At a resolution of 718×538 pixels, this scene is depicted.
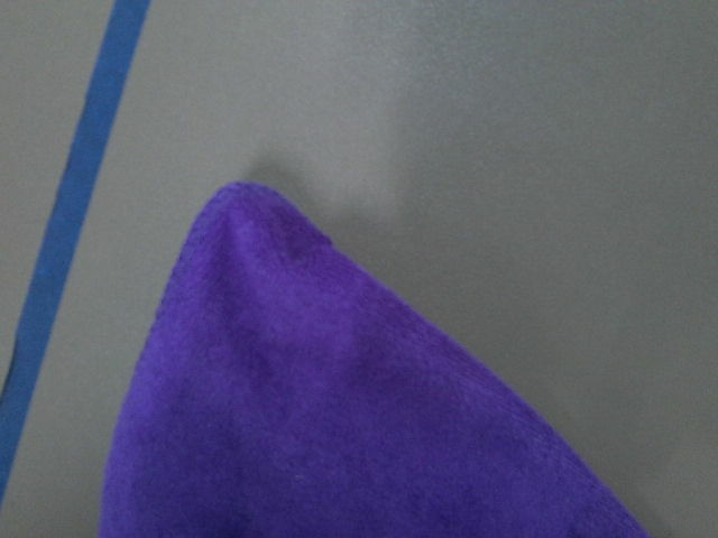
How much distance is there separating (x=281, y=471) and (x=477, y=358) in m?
0.061

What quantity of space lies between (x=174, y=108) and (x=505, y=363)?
118 mm

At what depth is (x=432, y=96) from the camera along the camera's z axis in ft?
0.476

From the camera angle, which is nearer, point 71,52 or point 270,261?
point 270,261

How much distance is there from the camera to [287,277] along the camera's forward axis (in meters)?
0.125

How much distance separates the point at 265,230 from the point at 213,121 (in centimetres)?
4.3

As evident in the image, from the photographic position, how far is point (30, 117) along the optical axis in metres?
0.147

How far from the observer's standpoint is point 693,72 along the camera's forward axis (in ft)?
0.472

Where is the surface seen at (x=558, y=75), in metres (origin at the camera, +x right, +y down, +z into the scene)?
(0.055, -0.054, 0.145)

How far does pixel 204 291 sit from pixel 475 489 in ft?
0.276

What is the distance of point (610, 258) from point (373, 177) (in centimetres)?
7.0

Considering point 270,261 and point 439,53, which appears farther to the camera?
point 439,53

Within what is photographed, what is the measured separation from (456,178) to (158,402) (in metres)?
0.098

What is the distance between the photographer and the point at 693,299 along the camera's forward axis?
0.476 feet

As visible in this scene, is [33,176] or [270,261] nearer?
[270,261]

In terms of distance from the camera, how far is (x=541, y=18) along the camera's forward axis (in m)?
0.144

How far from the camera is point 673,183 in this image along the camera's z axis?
0.474ft

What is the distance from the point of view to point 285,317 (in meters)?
0.127

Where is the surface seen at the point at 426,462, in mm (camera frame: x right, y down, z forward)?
(17, 50, 132)

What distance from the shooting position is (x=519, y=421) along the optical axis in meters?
0.132

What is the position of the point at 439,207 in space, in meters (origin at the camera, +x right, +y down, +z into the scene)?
(0.022, -0.017, 0.146)
